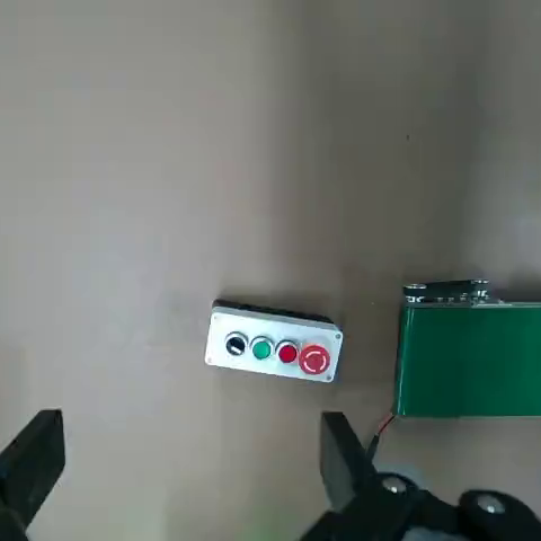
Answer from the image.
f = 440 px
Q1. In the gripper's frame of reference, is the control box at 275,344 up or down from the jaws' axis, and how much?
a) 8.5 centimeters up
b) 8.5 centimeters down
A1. b

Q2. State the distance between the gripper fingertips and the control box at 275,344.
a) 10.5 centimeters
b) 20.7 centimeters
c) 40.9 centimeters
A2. c

